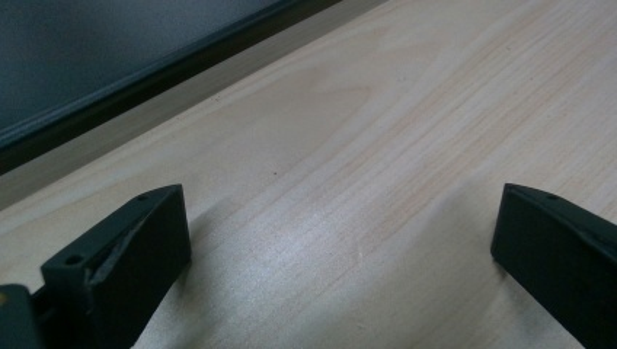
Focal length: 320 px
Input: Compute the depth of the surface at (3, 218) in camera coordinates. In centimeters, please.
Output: 11.9
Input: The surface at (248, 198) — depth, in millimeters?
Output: 116
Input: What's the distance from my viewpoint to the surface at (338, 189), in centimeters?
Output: 11.7
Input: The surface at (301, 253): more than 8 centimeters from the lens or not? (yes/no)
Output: Yes.
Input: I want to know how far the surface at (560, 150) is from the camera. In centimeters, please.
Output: 12.6
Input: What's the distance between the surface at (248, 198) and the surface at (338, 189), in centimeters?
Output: 3.3
